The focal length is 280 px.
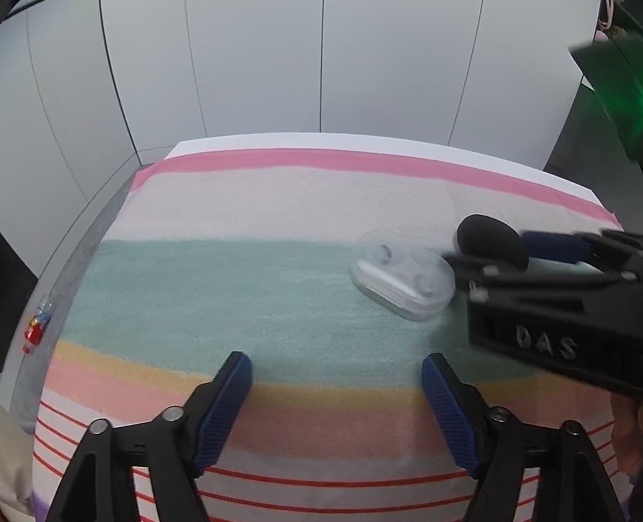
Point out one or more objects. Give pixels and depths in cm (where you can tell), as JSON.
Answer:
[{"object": "case", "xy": [402, 281], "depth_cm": 14.8}, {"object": "striped cloth", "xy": [245, 295], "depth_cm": 14.3}, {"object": "small red bottle", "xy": [36, 329]}]

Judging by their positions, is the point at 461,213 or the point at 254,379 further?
the point at 461,213

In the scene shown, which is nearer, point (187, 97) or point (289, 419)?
point (289, 419)

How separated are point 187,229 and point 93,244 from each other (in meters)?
0.998

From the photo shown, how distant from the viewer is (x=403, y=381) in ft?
0.376

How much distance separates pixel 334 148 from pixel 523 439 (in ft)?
0.804

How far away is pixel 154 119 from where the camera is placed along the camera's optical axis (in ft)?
3.108

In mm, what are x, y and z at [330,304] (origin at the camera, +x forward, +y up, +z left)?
(140, -22, -5)

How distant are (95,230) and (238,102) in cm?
73.9

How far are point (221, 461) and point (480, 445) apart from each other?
99 millimetres

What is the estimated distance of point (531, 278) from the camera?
8.4cm

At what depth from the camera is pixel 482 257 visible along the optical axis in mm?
143

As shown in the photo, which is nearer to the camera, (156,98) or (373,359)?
(373,359)

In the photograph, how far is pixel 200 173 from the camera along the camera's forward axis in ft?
0.718

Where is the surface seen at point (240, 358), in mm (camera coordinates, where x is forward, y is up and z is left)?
(106, -39, 33)

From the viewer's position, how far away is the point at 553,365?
6.5 cm

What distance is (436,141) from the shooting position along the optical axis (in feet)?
2.959

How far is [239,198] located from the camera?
19.4 cm
